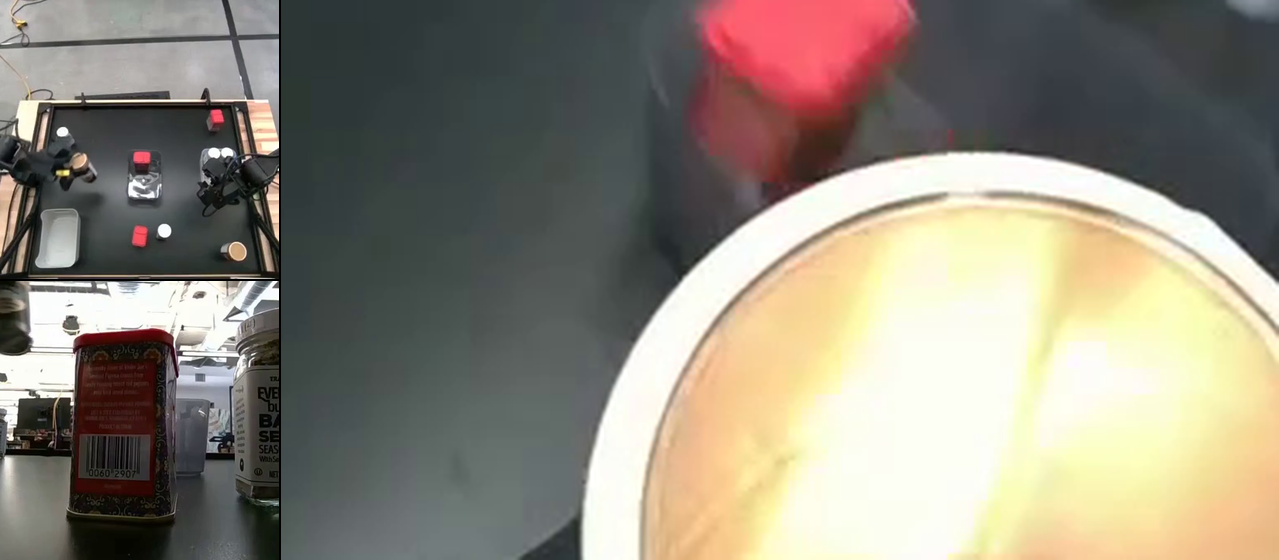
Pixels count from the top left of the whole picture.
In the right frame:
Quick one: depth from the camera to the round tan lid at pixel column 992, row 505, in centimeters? 7.7 centimeters
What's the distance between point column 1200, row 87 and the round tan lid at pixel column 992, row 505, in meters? 0.480 meters
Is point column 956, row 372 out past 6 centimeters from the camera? yes
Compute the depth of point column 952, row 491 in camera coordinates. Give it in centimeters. 7.7 centimeters
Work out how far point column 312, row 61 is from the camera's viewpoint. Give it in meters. 0.401 meters
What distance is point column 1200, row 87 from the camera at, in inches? 19.9 inches
